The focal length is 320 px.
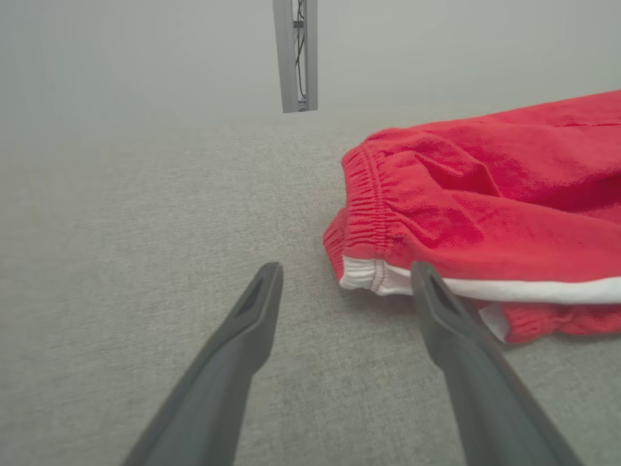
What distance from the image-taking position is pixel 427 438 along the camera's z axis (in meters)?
0.115

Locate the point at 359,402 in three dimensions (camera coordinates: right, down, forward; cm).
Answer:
(2.0, 6.8, 12.5)

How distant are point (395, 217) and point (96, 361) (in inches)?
5.53

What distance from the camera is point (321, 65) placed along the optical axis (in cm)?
62.0

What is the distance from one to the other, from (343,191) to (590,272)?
5.91 inches

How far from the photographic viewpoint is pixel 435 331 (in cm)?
7.5

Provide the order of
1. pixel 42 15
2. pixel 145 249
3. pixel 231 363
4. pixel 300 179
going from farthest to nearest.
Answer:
pixel 42 15, pixel 300 179, pixel 145 249, pixel 231 363

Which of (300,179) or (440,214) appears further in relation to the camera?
(300,179)

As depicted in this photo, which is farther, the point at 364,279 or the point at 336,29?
the point at 336,29

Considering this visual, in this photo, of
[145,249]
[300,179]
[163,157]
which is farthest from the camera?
[163,157]

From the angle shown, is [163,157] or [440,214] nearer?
[440,214]

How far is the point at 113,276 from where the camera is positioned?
0.591ft

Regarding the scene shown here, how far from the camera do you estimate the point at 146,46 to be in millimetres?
545

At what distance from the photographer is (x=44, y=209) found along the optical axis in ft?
0.765

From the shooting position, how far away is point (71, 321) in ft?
0.526

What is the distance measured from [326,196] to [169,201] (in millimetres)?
105

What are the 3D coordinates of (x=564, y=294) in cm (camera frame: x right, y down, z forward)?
(10.3, 2.5, 11.6)

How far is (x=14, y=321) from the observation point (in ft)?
0.535

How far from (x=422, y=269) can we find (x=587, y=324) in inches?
3.90

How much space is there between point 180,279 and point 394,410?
4.84 inches

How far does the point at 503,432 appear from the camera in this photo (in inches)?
1.92

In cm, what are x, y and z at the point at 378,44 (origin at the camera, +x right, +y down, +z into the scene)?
(12.9, -35.4, 60.4)

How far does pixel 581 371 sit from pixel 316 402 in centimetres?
12.1
